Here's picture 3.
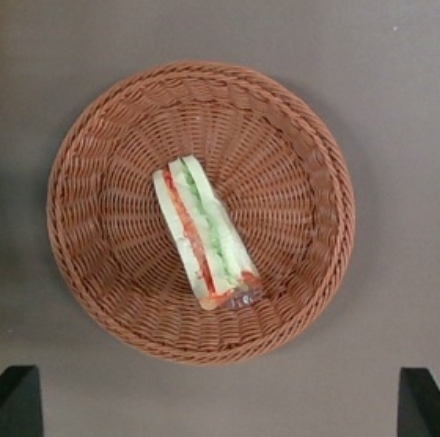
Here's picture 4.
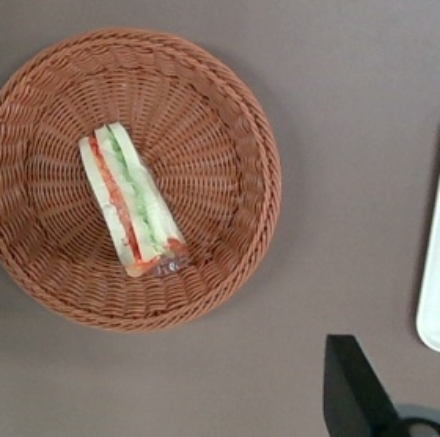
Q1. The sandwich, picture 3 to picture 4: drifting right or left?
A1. left

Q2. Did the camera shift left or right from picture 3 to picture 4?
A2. right

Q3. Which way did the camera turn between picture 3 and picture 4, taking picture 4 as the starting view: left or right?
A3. left

